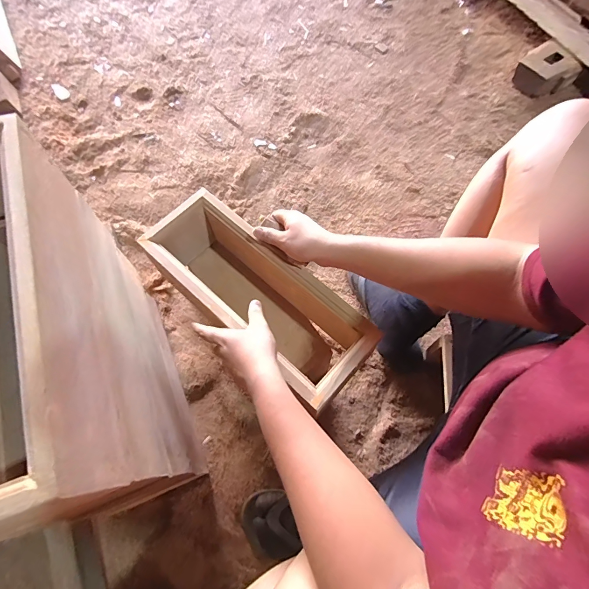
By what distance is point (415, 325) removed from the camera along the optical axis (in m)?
0.689

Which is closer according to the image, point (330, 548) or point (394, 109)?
point (330, 548)

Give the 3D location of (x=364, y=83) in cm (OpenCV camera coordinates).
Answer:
(22.0, -65.9, 112.2)

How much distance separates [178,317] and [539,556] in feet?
2.453

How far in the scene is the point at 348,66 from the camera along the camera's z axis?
3.755ft

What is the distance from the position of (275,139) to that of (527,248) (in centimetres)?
80.9

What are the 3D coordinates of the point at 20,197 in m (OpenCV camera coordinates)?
(-0.258, -0.092, 0.338)

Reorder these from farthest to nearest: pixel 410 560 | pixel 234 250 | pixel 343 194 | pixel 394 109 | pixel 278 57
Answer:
pixel 278 57, pixel 394 109, pixel 343 194, pixel 234 250, pixel 410 560

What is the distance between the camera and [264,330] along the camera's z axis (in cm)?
48.1

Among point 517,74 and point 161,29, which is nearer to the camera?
point 517,74

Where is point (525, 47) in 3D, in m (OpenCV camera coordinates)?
(0.673, -0.720, 1.046)

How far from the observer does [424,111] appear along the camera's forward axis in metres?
1.052

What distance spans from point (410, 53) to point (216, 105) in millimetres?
643

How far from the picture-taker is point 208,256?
65.9 centimetres

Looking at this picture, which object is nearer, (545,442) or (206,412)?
(545,442)

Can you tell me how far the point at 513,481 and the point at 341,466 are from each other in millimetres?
158

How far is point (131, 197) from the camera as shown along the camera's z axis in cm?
93.5

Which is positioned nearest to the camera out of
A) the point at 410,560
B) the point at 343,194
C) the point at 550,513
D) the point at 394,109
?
the point at 550,513

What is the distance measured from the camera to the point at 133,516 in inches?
25.38

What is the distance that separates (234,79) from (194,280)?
872mm

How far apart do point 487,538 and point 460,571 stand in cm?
2.9

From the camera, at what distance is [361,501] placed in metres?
0.338

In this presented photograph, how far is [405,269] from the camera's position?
0.471 metres
